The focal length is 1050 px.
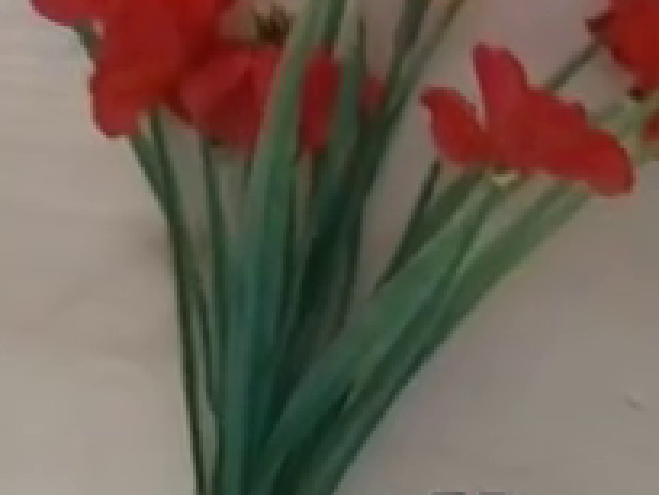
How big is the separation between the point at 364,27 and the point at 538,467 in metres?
0.094

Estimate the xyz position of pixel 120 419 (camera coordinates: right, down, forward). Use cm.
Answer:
(-4.4, 3.7, 22.0)

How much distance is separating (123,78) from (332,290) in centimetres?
5.6

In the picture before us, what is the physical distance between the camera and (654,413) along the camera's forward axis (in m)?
0.203

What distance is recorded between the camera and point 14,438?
0.737 ft

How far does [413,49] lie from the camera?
0.203 m

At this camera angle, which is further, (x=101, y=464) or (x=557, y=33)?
(x=101, y=464)

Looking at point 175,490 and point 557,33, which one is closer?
point 557,33

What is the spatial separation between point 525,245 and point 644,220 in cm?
2.4

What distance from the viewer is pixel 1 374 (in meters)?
0.223

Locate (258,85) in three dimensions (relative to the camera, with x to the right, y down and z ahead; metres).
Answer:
(-0.013, -0.029, 0.194)

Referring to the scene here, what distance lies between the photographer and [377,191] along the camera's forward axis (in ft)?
0.679

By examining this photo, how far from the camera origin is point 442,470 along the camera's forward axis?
211mm

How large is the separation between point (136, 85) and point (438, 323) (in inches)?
2.84

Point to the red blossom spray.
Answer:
[525, 126]

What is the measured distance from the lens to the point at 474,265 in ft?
0.667

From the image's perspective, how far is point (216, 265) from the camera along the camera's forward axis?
0.211 metres
